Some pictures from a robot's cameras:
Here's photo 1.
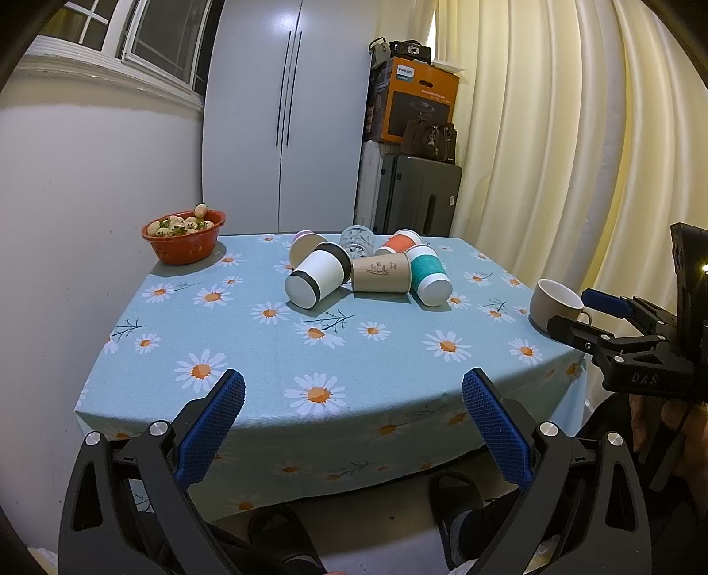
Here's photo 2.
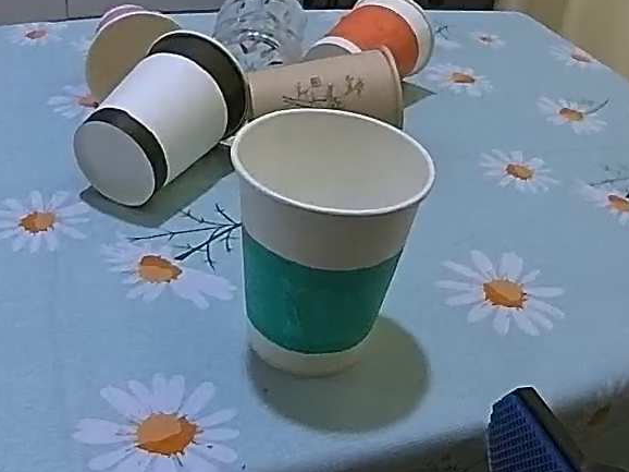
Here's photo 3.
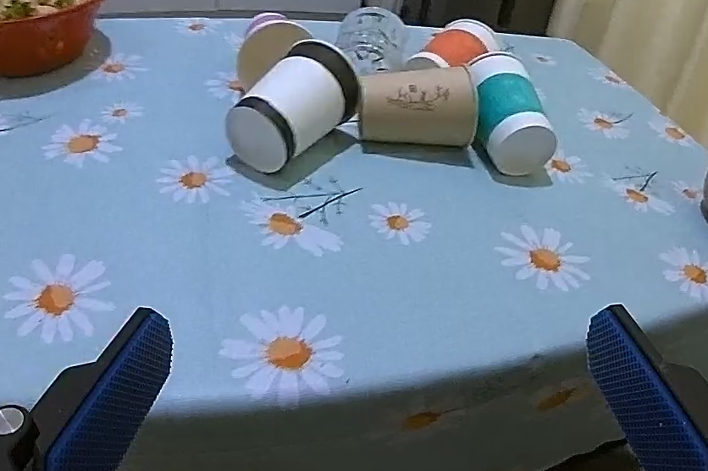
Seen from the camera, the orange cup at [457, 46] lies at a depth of 48.2 cm.
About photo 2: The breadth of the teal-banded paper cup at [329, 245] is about 6.2 cm.
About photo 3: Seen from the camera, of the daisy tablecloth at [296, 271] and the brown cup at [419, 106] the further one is the brown cup.
